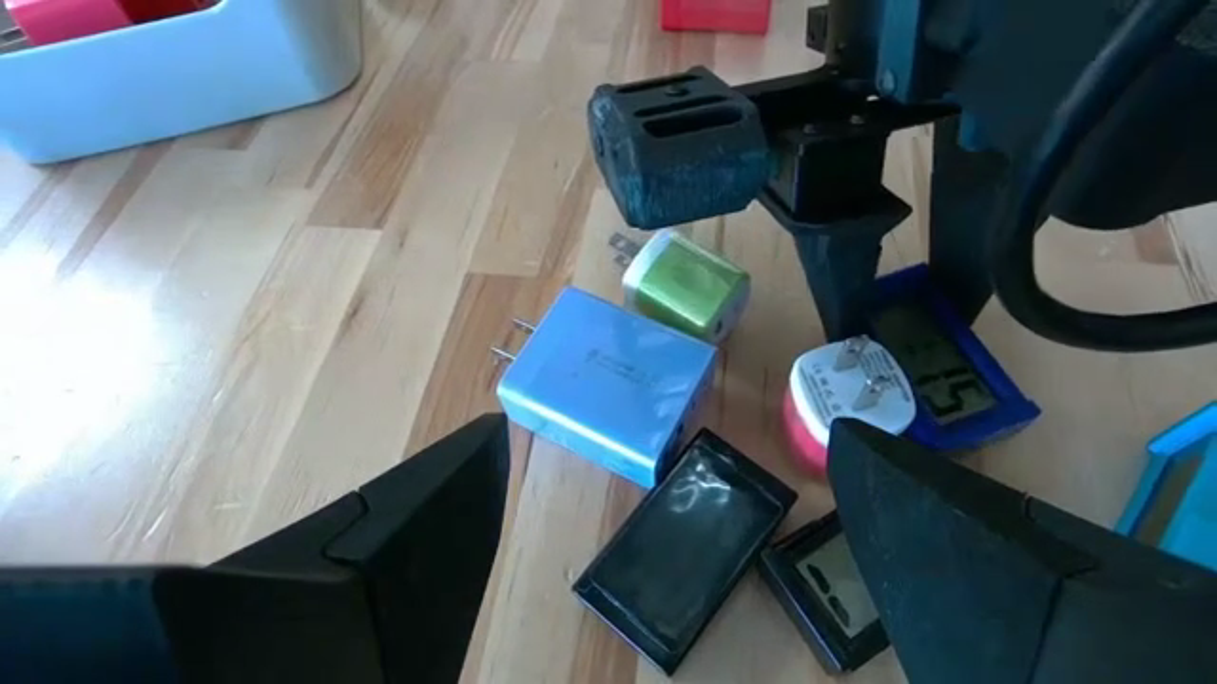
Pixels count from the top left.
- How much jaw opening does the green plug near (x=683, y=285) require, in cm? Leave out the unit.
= 2.9
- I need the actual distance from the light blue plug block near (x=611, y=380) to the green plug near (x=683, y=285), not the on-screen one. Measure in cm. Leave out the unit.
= 4.1
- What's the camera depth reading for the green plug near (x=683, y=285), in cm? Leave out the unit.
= 20.2
